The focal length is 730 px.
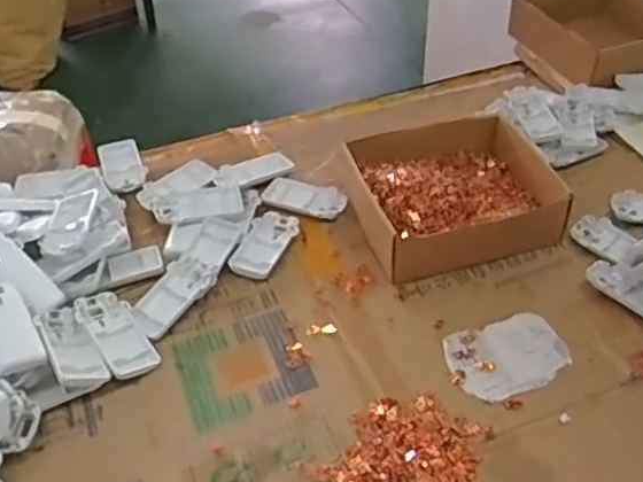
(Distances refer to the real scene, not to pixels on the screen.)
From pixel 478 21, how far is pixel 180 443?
116.7 cm

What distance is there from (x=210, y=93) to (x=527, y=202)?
148.1cm

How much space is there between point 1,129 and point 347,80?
1208mm

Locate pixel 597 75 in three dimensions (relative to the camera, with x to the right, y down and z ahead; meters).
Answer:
(0.374, -0.224, 0.949)

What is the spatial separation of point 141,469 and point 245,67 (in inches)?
65.10

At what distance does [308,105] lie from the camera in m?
2.171

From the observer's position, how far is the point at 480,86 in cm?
102.1

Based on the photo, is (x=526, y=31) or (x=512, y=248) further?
(x=526, y=31)

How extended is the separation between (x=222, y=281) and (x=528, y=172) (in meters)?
0.362

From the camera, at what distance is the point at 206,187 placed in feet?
2.757

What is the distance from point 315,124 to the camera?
3.121ft

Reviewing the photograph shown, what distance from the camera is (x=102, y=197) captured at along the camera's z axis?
2.629 ft

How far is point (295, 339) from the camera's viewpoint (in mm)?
701

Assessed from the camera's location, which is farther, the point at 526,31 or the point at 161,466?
the point at 526,31

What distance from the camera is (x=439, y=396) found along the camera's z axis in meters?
0.650

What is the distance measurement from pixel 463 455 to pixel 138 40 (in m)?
2.024

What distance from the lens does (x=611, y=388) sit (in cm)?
64.5

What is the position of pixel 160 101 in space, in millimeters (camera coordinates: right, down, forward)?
(-464, -407, 2159)

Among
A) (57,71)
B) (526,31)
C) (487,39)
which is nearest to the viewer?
(526,31)

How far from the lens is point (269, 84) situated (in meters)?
2.091

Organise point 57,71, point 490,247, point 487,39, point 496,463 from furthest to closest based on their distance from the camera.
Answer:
point 57,71
point 487,39
point 490,247
point 496,463

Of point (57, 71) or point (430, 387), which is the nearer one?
point (430, 387)

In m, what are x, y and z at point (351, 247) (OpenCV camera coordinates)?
(0.034, 0.007, 0.787)
